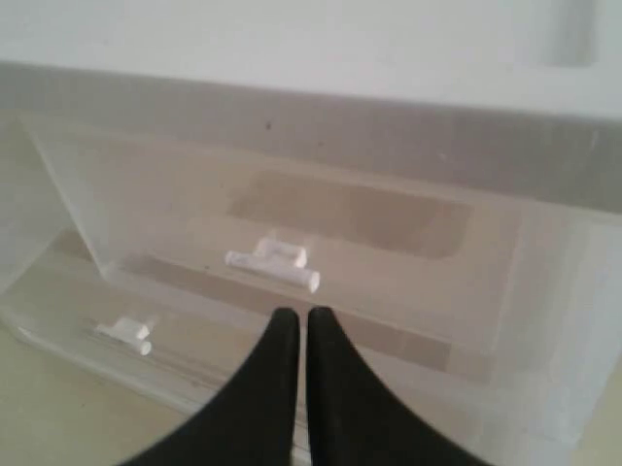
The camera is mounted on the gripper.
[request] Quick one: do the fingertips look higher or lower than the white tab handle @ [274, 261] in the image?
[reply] Lower.
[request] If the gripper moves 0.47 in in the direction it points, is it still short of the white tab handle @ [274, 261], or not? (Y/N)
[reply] Y.
